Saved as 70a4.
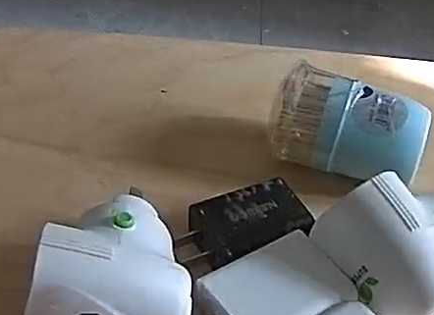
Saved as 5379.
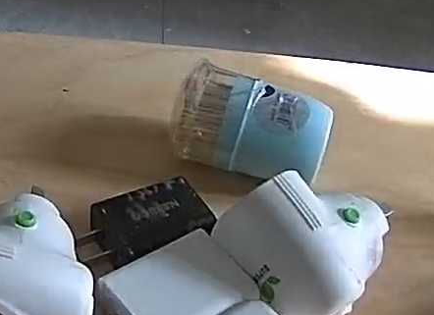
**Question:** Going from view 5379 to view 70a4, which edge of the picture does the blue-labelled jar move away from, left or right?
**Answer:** left

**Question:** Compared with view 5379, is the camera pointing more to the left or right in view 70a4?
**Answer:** left

